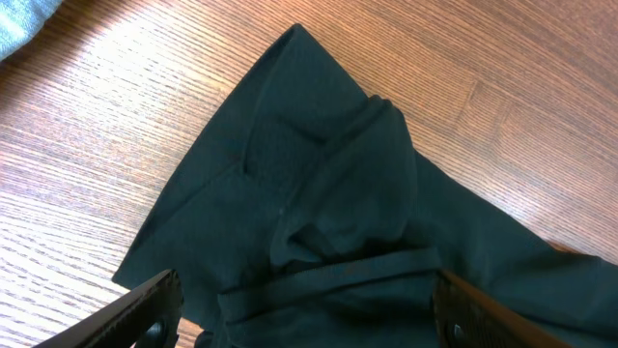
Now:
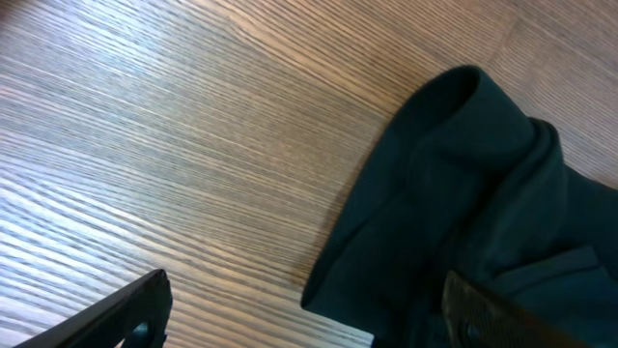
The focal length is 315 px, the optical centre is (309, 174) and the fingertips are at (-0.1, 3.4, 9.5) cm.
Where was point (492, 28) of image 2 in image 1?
[457, 90]
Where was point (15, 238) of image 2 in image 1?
[11, 297]
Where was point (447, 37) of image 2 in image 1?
[417, 98]
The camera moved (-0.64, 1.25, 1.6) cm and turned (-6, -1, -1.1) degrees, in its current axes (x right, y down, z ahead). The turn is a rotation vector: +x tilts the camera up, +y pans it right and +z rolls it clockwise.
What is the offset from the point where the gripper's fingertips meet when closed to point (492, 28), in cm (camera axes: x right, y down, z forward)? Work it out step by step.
Same point in image 1: (457, 90)
Lens distortion: small
With the camera's turn undone = (457, 90) rotated by (6, 1, 1.1) degrees = (471, 56)
Shift in y = 56 - 28 = 28 px
Pixels from centre = 56 - 174 = -118 px
Depth = (focal length · move down - pixels from centre · move ahead) / shift = (315 · 1.25 - (-118) · 1.6) / 28 = (393.75 - (-188.8)) / 28 = 582.55 / 28 = 20.8 cm
Right of the camera ≈ 12.3 cm
Down from the camera ≈ -9.8 cm
Offset = (right, down, depth) - fingertips = (12.3, -9.8, 20.8) - (-0.1, 3.4, 9.5) = (12.4, -13.2, 11.3) cm
Would the fingertips close on that exact spot? no
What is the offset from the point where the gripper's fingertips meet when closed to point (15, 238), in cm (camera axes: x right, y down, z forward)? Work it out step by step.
Same point in image 1: (11, 297)
Lens distortion: small
With the camera's turn undone = (11, 297) rotated by (6, 1, 1.1) degrees = (29, 253)
Shift in y = 253 - 238 = 15 px
Pixels from centre = 253 - 174 = 79 px
Depth = (focal length · move down - pixels from centre · move ahead) / shift = (315 · 1.25 - 79 · 1.6) / 15 = (393.75 - 126.4) / 15 = 267.35 / 15 = 17.8 cm
Right of the camera ≈ -16.8 cm
Down from the camera ≈ 3.7 cm
Offset = (right, down, depth) - fingertips = (-16.8, 3.7, 17.8) - (-0.1, 3.4, 9.5) = (-16.7, 0.3, 8.3) cm
Would the fingertips close on that exact spot? no
